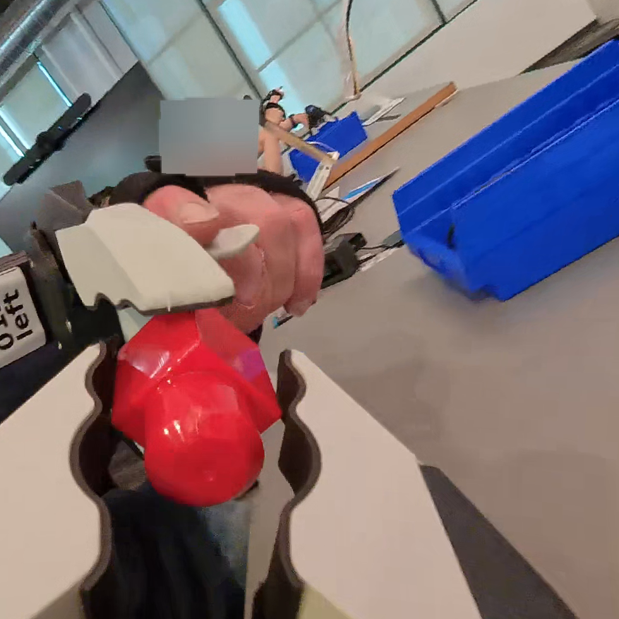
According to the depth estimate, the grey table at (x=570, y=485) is 30 centimetres from the camera.
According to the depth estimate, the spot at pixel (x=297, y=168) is 227 centimetres from the camera.
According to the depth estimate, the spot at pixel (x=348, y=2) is 234 centimetres from the camera.
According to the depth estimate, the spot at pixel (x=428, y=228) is 68 centimetres from the camera.
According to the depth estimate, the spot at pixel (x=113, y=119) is 368 centimetres from the camera.
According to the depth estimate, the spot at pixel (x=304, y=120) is 268 centimetres from the camera.
